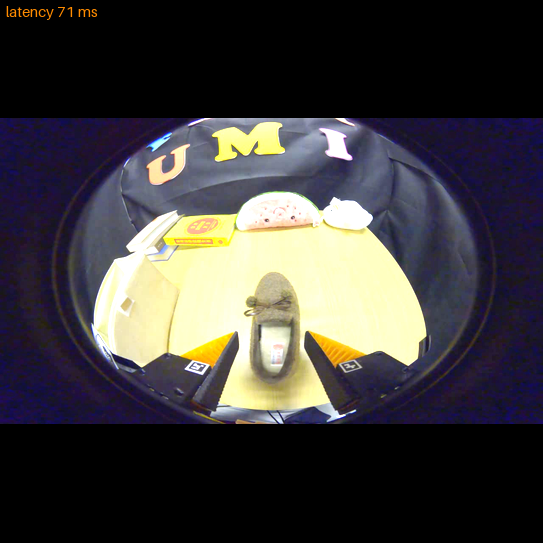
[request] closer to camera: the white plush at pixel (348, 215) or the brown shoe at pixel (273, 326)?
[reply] brown shoe
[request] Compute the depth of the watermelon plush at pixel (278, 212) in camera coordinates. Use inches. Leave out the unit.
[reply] 16.6
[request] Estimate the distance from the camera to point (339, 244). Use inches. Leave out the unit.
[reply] 16.9
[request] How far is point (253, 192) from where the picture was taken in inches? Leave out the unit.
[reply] 23.7
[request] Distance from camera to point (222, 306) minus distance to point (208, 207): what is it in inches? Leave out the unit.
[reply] -14.0
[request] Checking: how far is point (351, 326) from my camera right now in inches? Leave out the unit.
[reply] 8.8
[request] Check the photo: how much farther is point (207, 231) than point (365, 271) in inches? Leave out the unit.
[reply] 3.2
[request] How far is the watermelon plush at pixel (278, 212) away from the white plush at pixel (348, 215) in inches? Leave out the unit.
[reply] 10.4
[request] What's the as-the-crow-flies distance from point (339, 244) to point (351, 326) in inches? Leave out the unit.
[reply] 12.6
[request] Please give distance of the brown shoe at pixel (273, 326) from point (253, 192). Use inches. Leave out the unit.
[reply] 28.7
